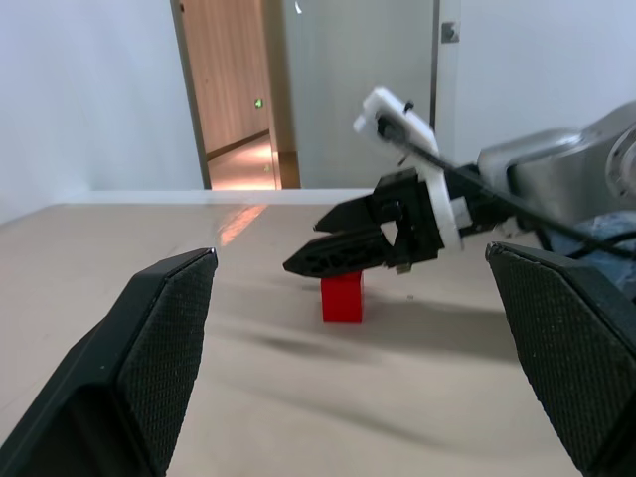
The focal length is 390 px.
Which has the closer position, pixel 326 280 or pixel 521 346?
pixel 521 346

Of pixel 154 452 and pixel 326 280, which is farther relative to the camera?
pixel 326 280

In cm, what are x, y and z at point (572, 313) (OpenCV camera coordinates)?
(4.5, 1.3, 6.9)

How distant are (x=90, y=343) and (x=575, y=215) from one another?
0.828 feet

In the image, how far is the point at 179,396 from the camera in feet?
0.246

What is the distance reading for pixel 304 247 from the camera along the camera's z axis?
270 mm

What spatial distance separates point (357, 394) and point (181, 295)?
7.52 inches

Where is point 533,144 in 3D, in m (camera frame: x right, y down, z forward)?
(0.130, -0.058, 0.235)

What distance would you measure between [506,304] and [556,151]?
0.573ft

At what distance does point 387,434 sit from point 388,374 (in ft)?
0.151

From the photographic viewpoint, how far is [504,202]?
22.1 cm

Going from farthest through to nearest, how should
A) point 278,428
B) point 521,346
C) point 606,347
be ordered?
point 278,428 → point 521,346 → point 606,347

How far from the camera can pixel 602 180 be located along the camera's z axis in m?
0.220

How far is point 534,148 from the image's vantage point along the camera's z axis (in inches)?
9.12

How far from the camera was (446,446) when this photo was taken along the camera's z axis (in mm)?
202

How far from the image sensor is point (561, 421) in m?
0.072

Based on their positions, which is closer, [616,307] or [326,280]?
[616,307]

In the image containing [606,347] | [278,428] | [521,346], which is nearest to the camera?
[606,347]

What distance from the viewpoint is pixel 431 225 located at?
9.55 inches

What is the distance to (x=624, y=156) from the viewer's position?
20.8 cm

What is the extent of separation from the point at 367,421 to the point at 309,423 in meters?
0.033

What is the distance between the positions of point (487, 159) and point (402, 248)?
0.247 feet

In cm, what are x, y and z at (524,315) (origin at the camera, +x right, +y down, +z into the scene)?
(4.5, 1.7, 8.5)
